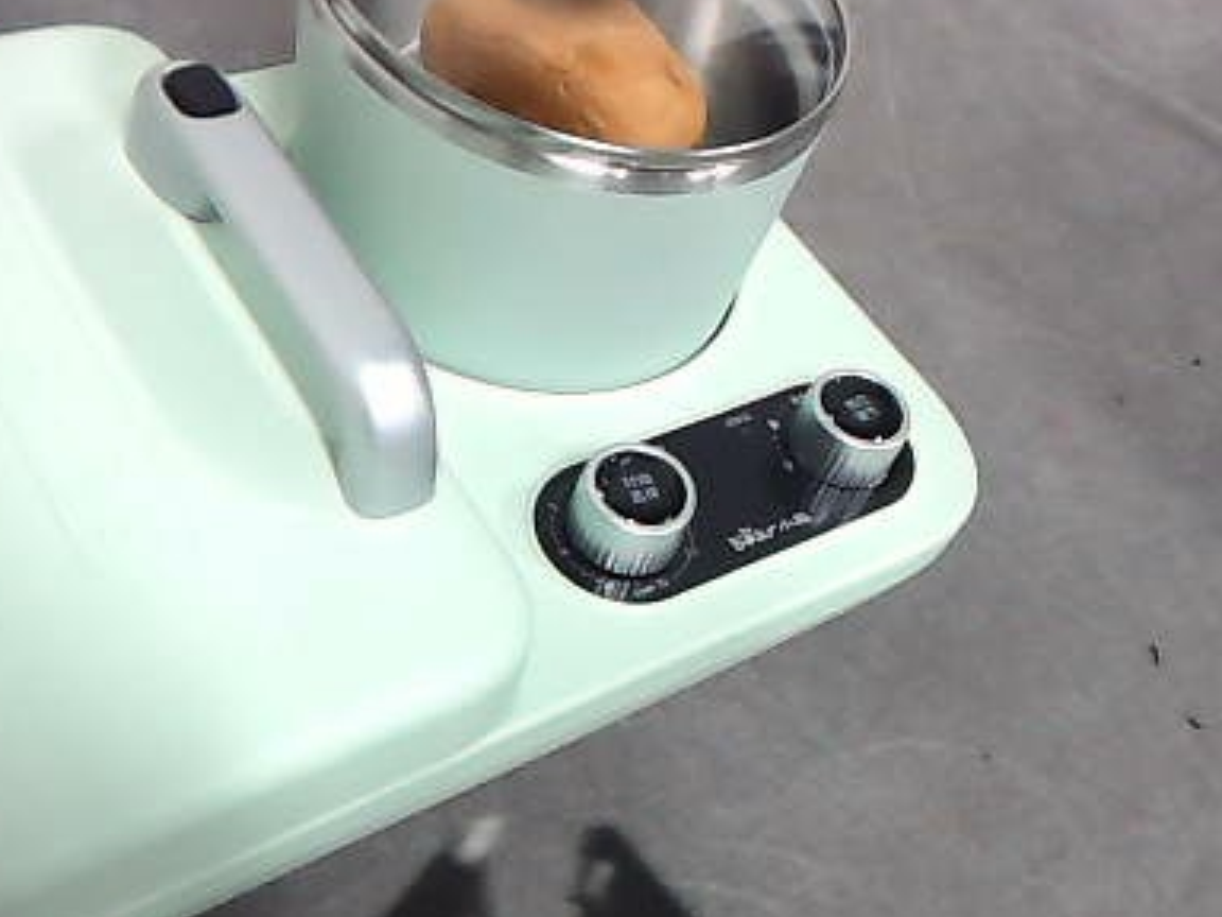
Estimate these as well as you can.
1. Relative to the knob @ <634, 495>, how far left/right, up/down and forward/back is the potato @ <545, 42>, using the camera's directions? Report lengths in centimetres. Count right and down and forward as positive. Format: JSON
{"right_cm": -2, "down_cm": -13, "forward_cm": 0}
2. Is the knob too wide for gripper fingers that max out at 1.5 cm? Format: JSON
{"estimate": true}
